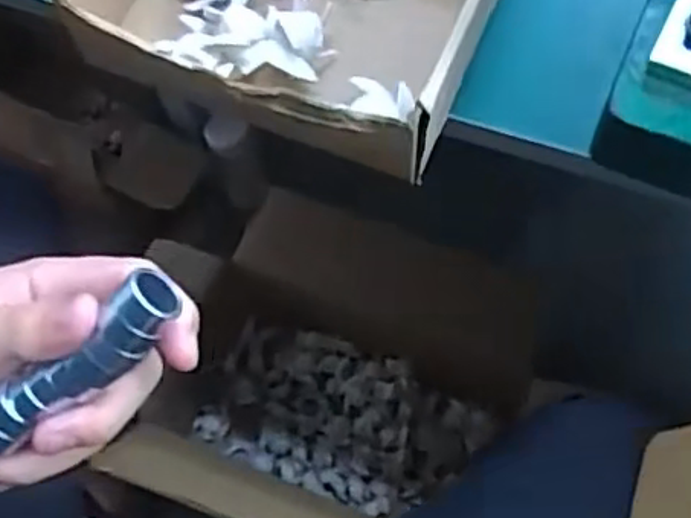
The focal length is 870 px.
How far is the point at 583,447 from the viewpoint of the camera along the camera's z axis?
0.543m

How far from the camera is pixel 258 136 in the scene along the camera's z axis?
108.6 centimetres

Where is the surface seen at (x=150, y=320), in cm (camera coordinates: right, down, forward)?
(-6.7, 2.1, 30.5)

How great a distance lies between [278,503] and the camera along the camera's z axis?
0.870 meters

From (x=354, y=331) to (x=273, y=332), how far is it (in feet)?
0.360

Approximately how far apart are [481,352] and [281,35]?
67.9cm

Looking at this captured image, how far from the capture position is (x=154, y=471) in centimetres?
87.8

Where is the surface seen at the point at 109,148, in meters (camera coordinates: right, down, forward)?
(-0.347, -0.163, 1.283)

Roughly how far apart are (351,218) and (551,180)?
0.788 feet

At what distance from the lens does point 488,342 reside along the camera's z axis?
104.0cm

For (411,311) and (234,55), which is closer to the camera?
(234,55)

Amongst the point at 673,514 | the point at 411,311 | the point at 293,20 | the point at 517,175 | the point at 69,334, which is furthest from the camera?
the point at 411,311

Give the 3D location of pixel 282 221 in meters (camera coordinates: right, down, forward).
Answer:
(-0.074, -0.045, 1.050)

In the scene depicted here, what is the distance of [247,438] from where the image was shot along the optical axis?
109.2cm

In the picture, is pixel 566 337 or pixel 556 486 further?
pixel 566 337

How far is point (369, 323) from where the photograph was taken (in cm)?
107.8

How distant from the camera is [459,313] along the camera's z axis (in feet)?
3.417

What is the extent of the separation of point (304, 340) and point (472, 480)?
55.2 centimetres

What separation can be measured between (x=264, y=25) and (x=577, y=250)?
1.998 feet

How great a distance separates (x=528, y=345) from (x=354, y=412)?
0.738 feet

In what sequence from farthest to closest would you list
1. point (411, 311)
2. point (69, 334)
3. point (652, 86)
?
point (411, 311)
point (652, 86)
point (69, 334)

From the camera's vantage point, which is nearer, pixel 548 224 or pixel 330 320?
pixel 548 224

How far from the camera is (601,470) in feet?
1.737
